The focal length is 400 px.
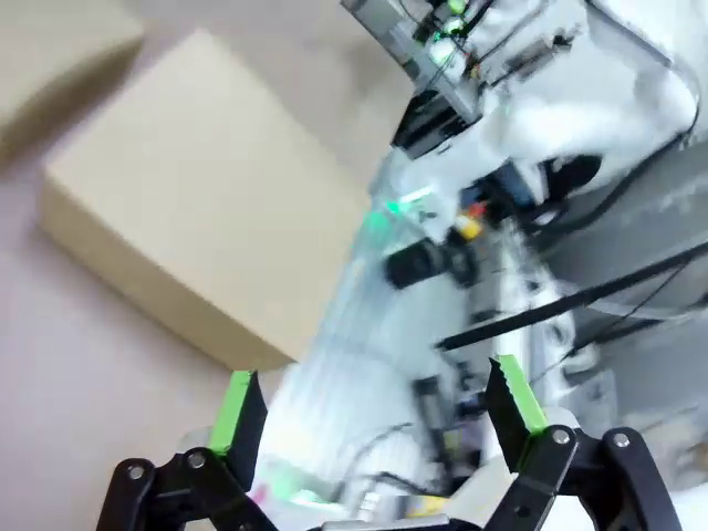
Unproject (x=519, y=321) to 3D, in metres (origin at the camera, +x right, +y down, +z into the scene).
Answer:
(0.264, 0.080, 0.600)

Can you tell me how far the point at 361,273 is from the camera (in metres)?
0.783

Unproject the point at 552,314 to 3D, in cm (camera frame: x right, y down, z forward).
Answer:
(30.5, 6.7, 56.3)

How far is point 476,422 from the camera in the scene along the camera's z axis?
77.8cm

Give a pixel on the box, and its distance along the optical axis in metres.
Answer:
(189, 210), 0.288 metres

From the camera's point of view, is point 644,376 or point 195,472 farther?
point 644,376

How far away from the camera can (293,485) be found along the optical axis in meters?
0.500

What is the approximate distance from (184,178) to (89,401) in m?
0.192

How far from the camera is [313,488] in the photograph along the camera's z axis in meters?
0.519

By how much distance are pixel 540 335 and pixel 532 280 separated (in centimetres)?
24.2

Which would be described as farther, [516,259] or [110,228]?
[516,259]

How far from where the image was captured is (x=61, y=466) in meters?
0.215

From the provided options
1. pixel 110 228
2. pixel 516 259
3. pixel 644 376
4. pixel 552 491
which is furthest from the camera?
pixel 644 376

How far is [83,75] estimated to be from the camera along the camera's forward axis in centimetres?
24.5

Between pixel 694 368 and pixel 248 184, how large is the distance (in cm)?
231.0

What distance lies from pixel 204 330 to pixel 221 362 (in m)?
0.052

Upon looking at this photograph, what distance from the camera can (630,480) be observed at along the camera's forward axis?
71 millimetres

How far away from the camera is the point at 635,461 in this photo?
0.247 ft
